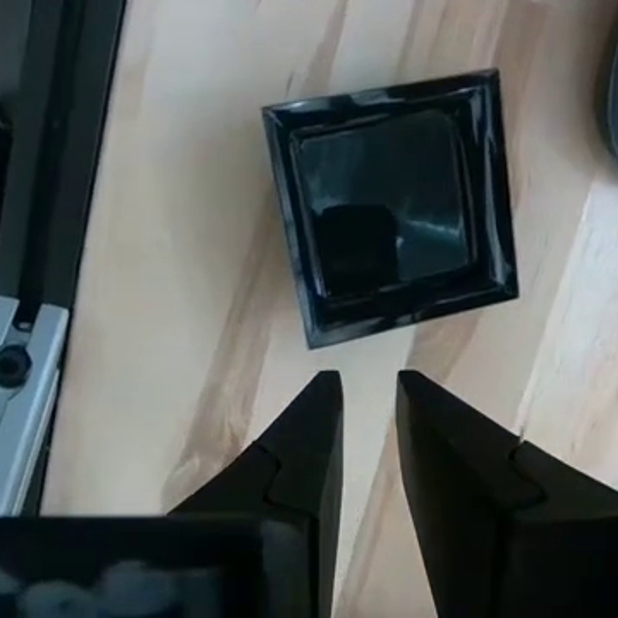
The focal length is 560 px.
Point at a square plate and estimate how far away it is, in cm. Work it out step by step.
Position in the image: (393, 205)
Edges: (379, 88), (417, 322)
Apparent size = √((417 - 379)² + (322 - 88)²) = 237 px
Physical size ≈ 6.0 cm
Distance = focal length × physical size / apparent size = 560 × 6.0 / 237 = 14.2 cm
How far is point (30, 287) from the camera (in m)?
0.145
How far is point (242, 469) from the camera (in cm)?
6.7
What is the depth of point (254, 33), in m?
0.142
